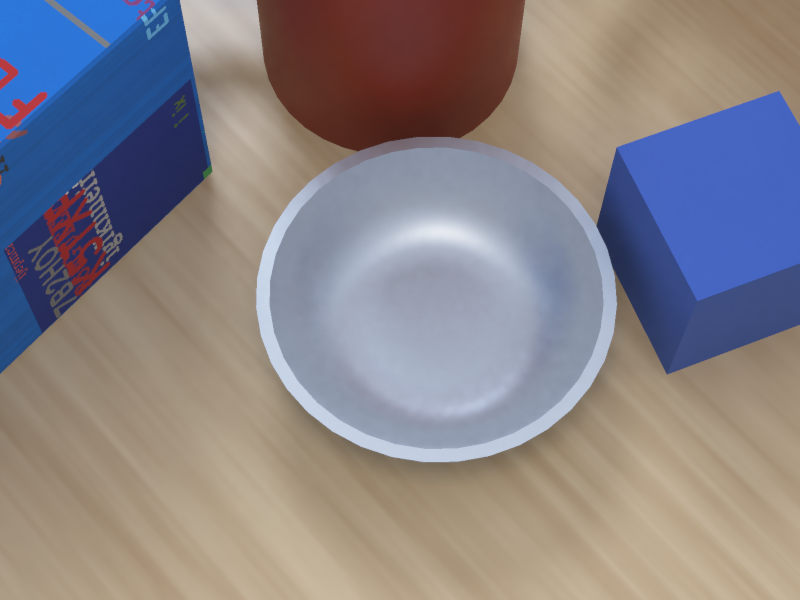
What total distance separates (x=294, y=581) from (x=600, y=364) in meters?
0.084

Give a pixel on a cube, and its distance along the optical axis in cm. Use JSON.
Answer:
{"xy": [709, 230], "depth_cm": 35.2}

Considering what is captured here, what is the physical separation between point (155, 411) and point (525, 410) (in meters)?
0.086

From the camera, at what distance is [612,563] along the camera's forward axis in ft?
1.189

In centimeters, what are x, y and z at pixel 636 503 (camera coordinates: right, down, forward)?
(5.4, 4.6, 36.9)

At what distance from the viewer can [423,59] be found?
1.213ft

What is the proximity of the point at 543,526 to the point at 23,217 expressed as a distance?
134mm

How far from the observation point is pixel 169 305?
0.389m

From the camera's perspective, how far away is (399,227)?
0.391 metres

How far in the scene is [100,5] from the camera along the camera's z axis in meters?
0.333

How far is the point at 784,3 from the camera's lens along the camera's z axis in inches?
16.85

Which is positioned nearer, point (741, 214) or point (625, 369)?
point (741, 214)

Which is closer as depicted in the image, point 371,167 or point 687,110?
point 371,167

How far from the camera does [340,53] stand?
37.0 cm

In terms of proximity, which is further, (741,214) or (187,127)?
(187,127)

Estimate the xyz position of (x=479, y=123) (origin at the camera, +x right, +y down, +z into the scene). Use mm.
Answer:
(20, -45, 410)

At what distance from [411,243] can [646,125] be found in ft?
0.231

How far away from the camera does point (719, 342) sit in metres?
0.376
